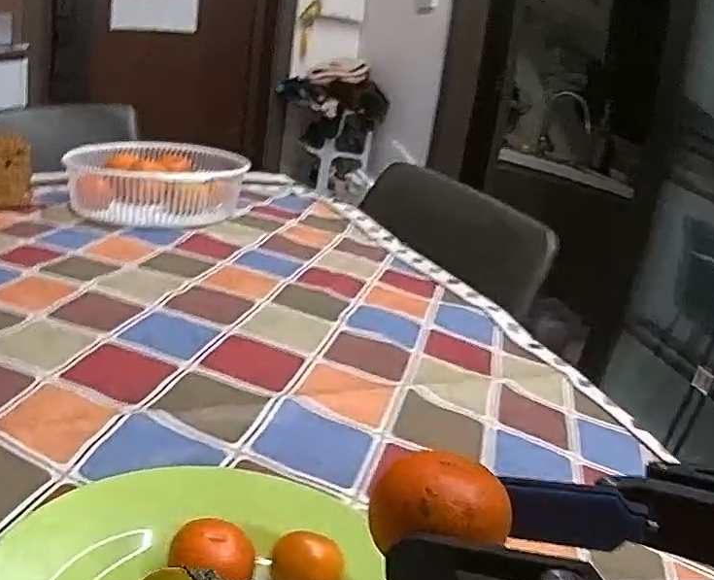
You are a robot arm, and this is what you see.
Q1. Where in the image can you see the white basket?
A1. [156, 184]

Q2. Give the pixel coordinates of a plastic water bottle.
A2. I'd need a view that shows the plastic water bottle, and this one doesn't.

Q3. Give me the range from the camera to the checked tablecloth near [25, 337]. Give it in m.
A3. 0.42 metres or so.

